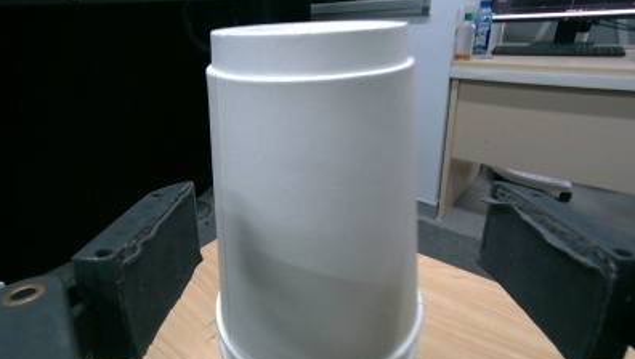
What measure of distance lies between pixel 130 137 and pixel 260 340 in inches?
54.78

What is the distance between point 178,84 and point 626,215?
2078 mm

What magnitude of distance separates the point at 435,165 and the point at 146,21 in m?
1.312

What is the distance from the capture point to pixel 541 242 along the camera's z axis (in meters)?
0.075

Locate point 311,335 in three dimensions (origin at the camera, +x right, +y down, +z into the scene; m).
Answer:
(-0.002, 0.050, 0.111)

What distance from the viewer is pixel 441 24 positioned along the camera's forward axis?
1.351m

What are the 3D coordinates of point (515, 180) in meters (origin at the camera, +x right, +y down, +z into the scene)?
(1.041, 0.004, 1.847)

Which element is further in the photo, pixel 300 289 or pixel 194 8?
pixel 194 8

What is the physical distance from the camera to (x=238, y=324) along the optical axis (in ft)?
0.406

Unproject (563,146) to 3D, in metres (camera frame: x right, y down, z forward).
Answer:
(0.903, -0.121, 1.288)

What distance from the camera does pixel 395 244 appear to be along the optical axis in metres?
0.111

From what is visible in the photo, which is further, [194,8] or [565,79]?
[194,8]

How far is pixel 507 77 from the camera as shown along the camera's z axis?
1.296m

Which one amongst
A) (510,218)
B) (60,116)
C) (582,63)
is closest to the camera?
(510,218)

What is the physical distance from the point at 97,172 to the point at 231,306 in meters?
1.383

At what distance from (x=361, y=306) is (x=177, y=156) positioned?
4.976ft

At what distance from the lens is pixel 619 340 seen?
0.211 feet

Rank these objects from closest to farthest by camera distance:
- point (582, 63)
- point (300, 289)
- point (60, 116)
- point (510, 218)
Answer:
point (510, 218)
point (300, 289)
point (60, 116)
point (582, 63)

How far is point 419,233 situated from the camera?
164.5 centimetres

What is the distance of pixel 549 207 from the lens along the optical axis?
0.079m

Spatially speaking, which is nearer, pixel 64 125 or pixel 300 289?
pixel 300 289

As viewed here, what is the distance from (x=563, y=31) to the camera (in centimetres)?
152.2

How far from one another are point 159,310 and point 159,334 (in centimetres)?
43.9
